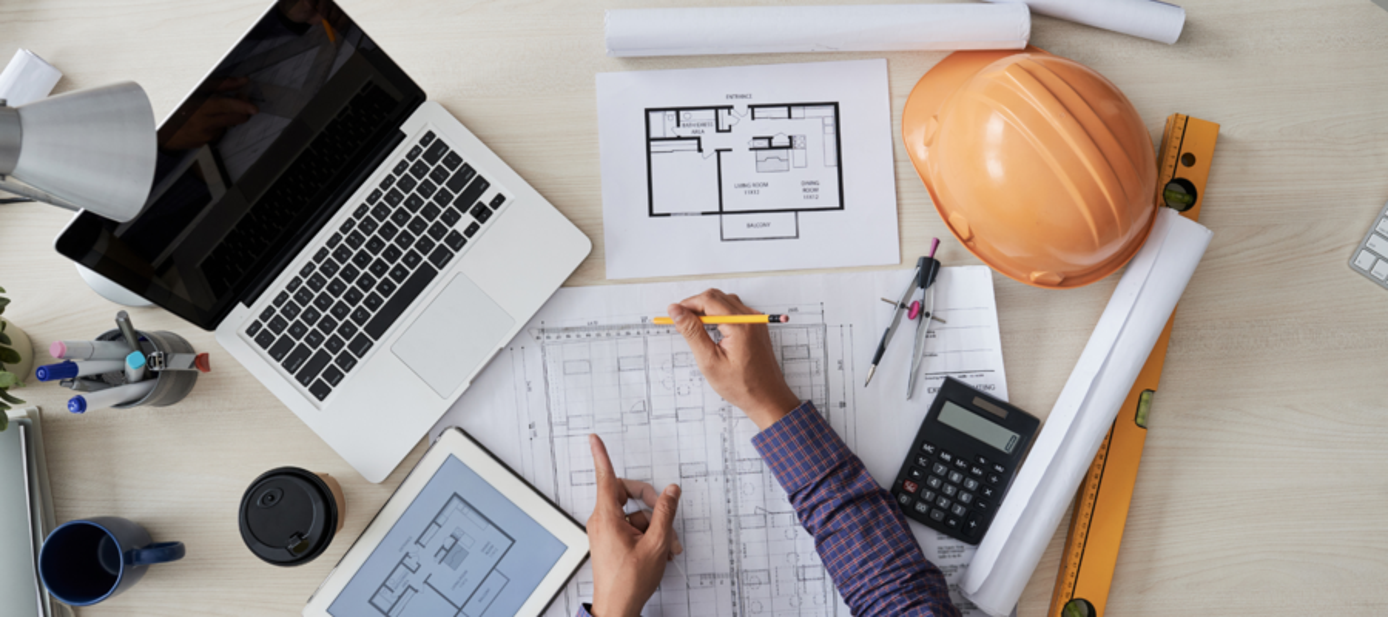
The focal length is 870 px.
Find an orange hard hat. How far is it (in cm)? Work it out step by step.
Position in the image: (1034, 164)
Edge pixels: (926, 74), (1135, 247)
Size in pixels = sqrt((1135 - 926)^2 + (247 - 74)^2) = 271 px
True size: about 24.6 cm
Distance from the camera = focal length * true size / size in pixels = 870 * 24.6 / 271 = 79.0 cm
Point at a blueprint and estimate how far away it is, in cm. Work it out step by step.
Position in the image: (745, 168)
Edge pixels: (603, 175), (890, 162)
Size in pixels = sqrt((890 - 603)^2 + (175 - 162)^2) = 287 px
True size: about 29.0 cm
Distance from the camera = focal length * true size / size in pixels = 870 * 29.0 / 287 = 87.9 cm
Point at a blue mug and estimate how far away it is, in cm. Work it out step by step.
Position in the image: (99, 559)
Edge pixels: (39, 571), (181, 542)
Size in pixels = sqrt((181 - 39)^2 + (571 - 542)^2) = 145 px
True size: about 13.0 cm
Distance from the camera = focal length * true size / size in pixels = 870 * 13.0 / 145 = 78.0 cm
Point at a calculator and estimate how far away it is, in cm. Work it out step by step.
Position in the image: (963, 460)
Edge pixels: (930, 528), (993, 397)
Size in pixels = sqrt((993 - 930)^2 + (528 - 397)^2) = 145 px
True size: about 14.4 cm
Distance from the camera = focal length * true size / size in pixels = 870 * 14.4 / 145 = 86.4 cm
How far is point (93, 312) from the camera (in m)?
0.842
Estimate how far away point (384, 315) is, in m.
0.828
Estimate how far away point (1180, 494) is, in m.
0.884
